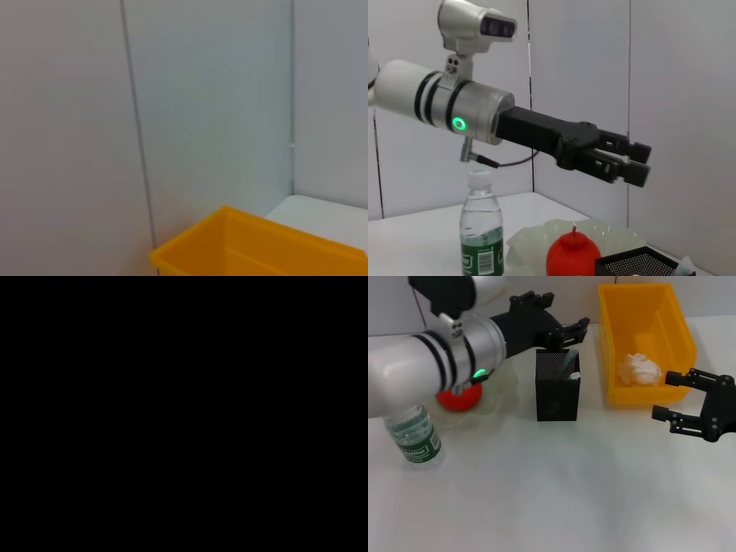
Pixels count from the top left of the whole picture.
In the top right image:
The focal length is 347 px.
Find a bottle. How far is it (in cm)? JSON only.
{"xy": [481, 230], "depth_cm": 47.4}
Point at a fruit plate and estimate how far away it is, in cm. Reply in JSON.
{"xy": [531, 244], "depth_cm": 57.7}
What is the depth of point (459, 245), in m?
0.668
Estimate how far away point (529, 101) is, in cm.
99.0
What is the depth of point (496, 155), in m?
0.961
